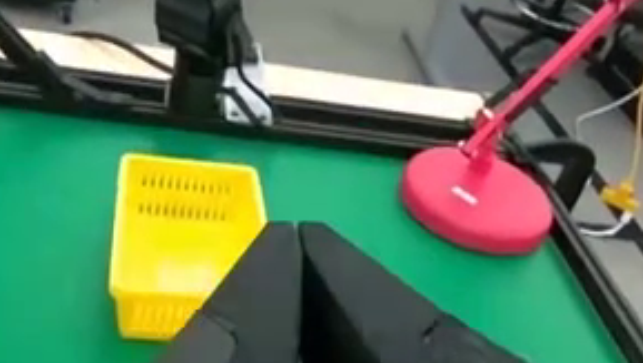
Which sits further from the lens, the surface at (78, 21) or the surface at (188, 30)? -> the surface at (78, 21)
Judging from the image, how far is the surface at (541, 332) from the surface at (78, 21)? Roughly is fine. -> around 230 centimeters
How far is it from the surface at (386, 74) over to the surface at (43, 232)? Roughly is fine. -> around 233 centimeters
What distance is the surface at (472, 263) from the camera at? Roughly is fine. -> around 67 centimeters
